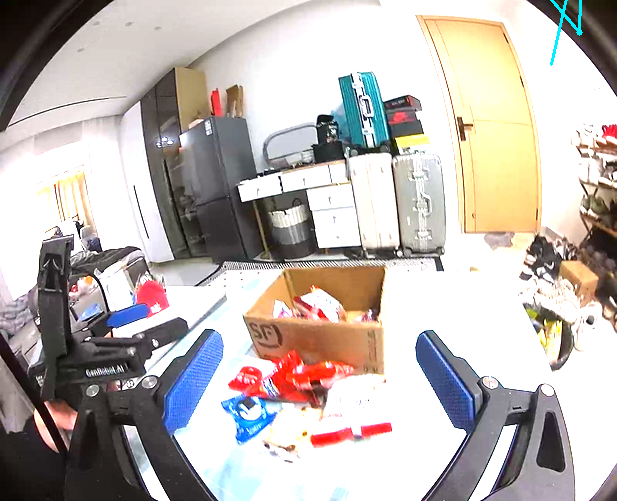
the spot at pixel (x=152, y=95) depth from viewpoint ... 1.69 m
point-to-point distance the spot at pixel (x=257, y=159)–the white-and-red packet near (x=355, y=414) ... 2.43 m
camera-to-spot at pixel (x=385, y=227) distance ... 1.66 m
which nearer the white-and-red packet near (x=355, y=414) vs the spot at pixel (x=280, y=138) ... the white-and-red packet near (x=355, y=414)
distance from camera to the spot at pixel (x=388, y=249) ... 1.72 m
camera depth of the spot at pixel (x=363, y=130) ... 1.44 m
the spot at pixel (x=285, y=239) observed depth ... 1.99 m
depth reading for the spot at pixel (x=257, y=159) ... 2.19 m
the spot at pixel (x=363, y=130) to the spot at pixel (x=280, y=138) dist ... 0.92 m
